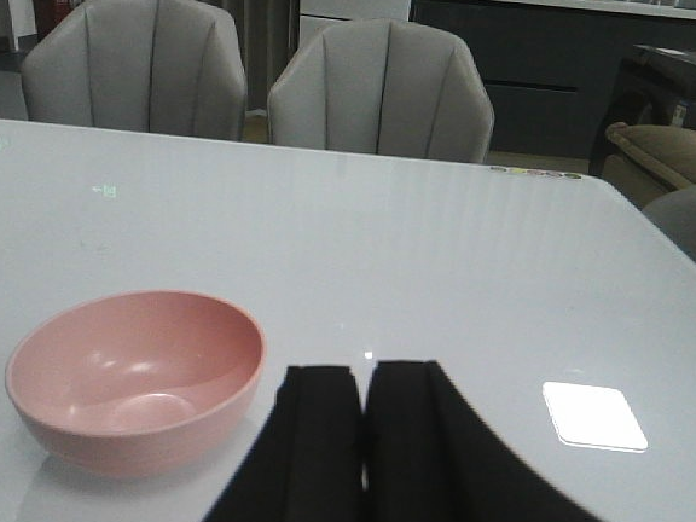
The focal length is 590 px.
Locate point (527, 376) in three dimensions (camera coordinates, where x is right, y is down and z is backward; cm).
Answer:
(13.4, 8.6, -44.7)

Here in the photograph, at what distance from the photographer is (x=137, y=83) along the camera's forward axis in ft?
4.49

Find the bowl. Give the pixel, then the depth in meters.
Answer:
(135,375), 0.386 meters

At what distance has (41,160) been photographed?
2.534ft

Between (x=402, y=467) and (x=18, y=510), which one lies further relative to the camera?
(x=18, y=510)

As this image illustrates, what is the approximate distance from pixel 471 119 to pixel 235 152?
579mm

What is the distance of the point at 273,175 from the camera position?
0.79 metres

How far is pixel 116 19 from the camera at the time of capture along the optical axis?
4.356 feet

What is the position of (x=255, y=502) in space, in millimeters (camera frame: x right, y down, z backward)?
(-11, 29, -74)

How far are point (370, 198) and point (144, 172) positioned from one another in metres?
0.29

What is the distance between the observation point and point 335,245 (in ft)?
2.02

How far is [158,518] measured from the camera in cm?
31.0

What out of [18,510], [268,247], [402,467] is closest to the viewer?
[402,467]

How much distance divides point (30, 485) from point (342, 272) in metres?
0.31

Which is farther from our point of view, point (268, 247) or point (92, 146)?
point (92, 146)

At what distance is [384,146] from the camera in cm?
135.6

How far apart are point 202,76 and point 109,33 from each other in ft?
0.76

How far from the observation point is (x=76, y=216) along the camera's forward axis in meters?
0.63
